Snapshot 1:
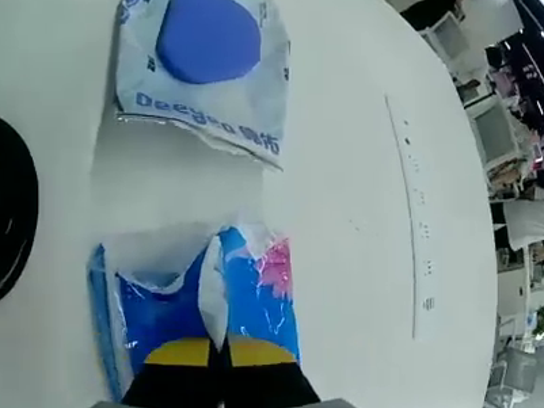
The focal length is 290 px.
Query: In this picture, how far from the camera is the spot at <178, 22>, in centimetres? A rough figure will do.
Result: about 16 centimetres
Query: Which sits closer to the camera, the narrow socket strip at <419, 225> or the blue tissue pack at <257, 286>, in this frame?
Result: the blue tissue pack
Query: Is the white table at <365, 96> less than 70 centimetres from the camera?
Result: yep
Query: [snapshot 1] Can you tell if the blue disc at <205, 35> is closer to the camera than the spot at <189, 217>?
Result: nope
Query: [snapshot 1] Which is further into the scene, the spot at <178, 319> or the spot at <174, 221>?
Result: the spot at <174, 221>
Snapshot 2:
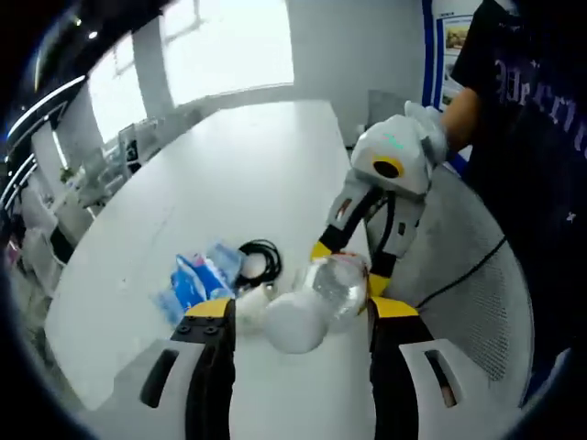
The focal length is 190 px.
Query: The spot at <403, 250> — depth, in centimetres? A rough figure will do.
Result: about 16 centimetres
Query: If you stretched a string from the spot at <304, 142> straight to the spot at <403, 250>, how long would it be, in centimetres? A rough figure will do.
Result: about 75 centimetres
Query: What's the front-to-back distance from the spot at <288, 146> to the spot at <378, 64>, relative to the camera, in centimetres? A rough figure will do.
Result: about 72 centimetres
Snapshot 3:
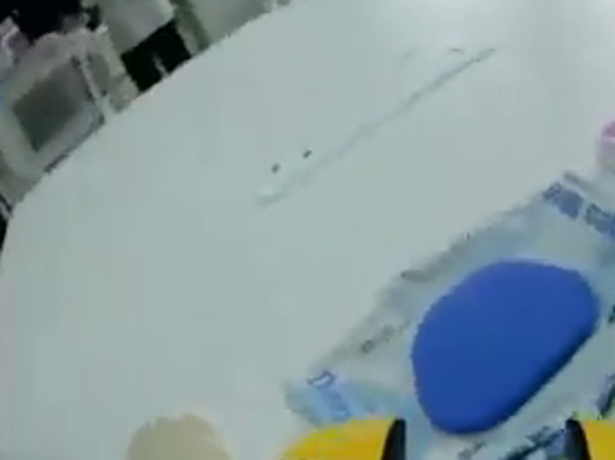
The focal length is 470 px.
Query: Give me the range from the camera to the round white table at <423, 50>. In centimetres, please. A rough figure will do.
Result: about 50 centimetres
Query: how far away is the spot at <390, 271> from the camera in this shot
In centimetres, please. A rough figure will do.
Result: about 30 centimetres
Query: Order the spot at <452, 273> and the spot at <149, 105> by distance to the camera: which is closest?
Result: the spot at <452, 273>
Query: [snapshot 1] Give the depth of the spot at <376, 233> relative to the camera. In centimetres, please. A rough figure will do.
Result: about 24 centimetres
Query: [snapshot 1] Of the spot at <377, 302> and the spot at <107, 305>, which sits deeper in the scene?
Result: the spot at <377, 302>
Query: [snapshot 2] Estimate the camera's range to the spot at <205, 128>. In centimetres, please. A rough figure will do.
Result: about 123 centimetres
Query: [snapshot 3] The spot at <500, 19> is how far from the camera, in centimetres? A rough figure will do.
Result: about 48 centimetres
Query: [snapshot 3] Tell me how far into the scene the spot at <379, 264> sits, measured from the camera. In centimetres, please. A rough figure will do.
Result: about 31 centimetres
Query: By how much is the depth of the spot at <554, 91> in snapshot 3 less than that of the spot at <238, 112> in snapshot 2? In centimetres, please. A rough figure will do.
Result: 118 centimetres
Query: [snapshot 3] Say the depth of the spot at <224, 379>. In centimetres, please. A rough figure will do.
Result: about 30 centimetres
